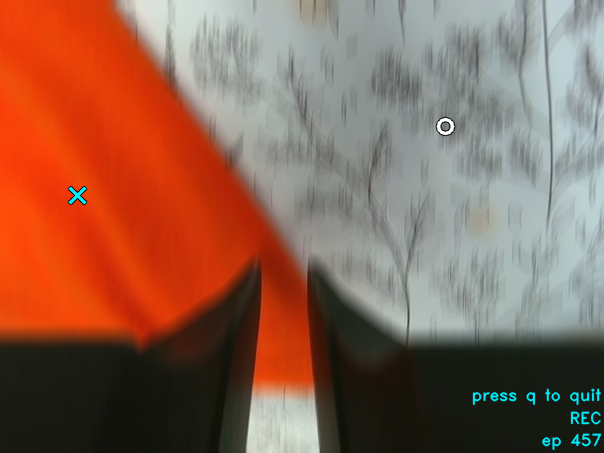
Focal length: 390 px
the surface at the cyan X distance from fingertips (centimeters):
8.8
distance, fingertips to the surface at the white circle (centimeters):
7.7
